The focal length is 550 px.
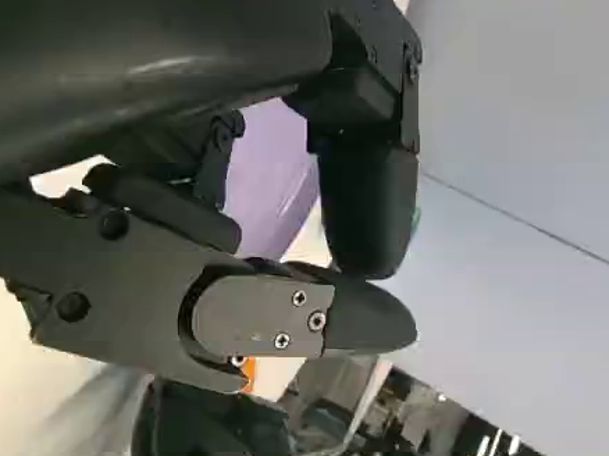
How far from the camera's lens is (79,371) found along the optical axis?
0.311 m

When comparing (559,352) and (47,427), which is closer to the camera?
(47,427)

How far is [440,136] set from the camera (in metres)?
0.607

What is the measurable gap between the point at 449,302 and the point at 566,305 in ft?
0.480

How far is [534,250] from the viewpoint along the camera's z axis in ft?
1.918

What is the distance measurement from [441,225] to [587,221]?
17.1cm

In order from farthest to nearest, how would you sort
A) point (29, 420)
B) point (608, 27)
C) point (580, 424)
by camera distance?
1. point (580, 424)
2. point (608, 27)
3. point (29, 420)

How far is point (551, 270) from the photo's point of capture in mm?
581

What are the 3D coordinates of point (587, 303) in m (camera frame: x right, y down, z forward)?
(0.303, 0.082, 0.570)

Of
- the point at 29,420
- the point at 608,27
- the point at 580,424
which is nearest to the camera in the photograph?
the point at 29,420

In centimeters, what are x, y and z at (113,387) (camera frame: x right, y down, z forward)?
(-11.9, 10.0, 35.2)

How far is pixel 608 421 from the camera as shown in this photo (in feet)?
2.009

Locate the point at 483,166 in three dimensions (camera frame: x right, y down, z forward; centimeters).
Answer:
(19.6, -6.8, 58.8)

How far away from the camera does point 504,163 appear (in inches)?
22.47

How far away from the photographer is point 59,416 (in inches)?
12.27

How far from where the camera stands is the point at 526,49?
0.505 metres

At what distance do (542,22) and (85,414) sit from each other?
1.596ft

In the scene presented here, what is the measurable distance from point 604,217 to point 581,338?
150mm

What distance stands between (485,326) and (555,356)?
0.282 feet

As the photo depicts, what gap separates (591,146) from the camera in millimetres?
503

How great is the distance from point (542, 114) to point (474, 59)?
0.291ft

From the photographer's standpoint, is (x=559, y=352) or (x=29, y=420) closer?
(x=29, y=420)

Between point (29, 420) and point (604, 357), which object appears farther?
point (604, 357)
